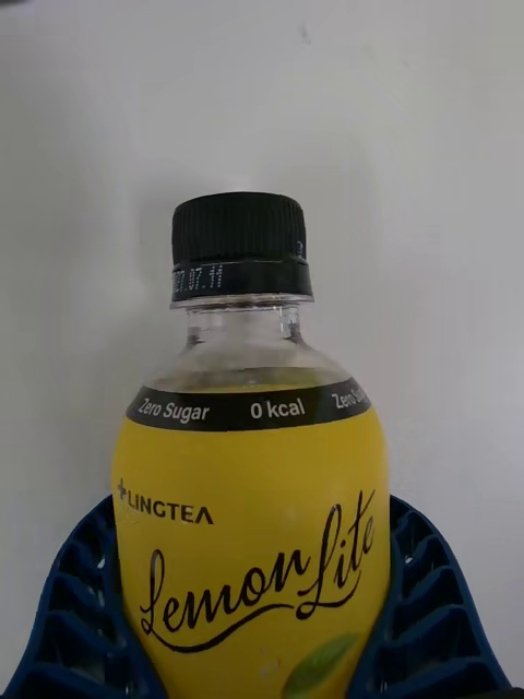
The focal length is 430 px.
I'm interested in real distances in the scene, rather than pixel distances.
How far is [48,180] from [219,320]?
78 millimetres

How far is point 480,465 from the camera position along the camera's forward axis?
0.16 m

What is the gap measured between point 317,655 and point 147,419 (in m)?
0.06

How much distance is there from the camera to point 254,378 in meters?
0.09

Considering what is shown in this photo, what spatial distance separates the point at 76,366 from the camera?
130 millimetres

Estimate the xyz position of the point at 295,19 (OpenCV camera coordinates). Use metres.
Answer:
(0.012, -0.114, 0.146)

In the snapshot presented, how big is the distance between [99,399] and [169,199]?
66 mm

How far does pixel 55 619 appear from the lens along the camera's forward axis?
7.9 centimetres

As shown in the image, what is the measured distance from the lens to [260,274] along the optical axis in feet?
0.30

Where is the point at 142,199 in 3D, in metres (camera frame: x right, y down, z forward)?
(-0.037, -0.048, 0.135)

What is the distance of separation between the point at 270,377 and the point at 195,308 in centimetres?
2.4

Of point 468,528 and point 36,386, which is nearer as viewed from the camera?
point 36,386

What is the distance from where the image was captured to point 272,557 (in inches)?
3.02

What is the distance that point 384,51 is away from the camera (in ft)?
0.50

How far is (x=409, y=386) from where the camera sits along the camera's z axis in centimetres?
15.3

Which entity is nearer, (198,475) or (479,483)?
(198,475)

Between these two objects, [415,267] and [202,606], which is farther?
[415,267]

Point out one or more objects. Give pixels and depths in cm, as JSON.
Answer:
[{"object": "PET bottle", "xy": [251, 492], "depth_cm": 7.7}]
